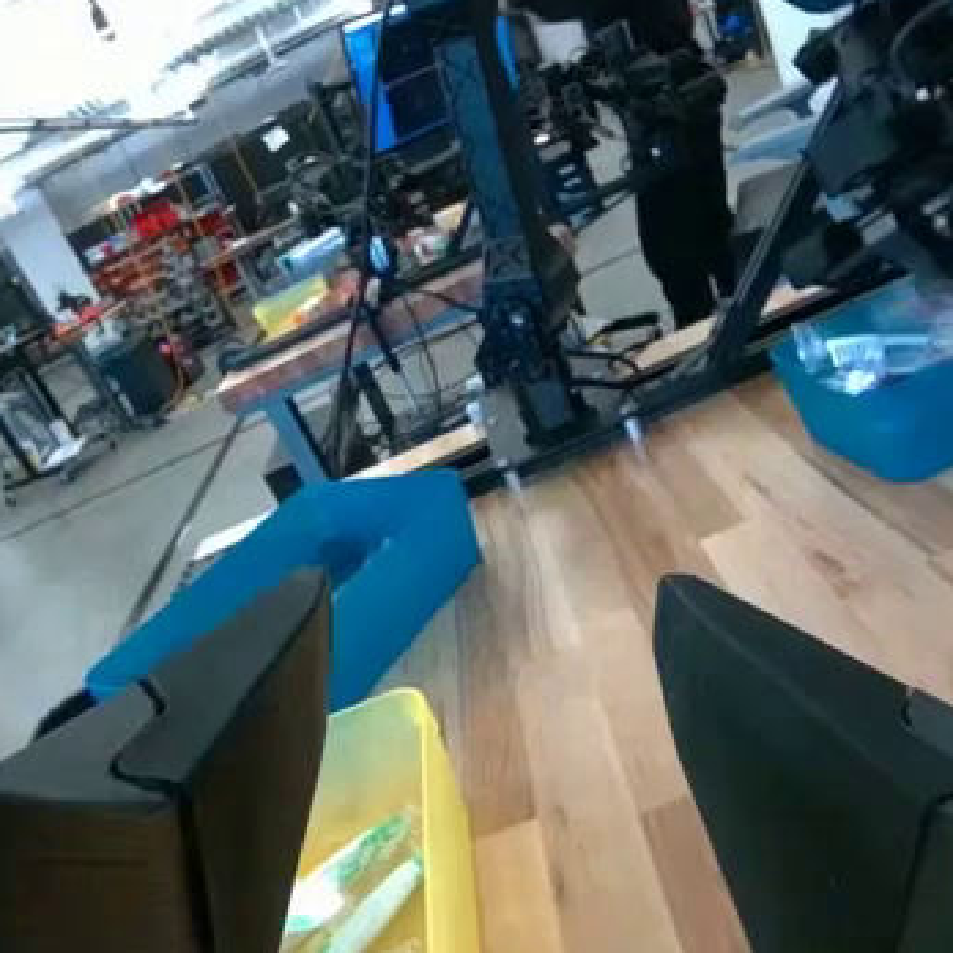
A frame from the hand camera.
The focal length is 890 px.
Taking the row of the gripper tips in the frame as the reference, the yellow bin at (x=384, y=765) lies below it.
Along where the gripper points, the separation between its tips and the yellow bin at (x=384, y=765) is 27 centimetres.
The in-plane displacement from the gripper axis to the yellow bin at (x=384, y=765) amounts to 3 centimetres to the left and 23 centimetres down.
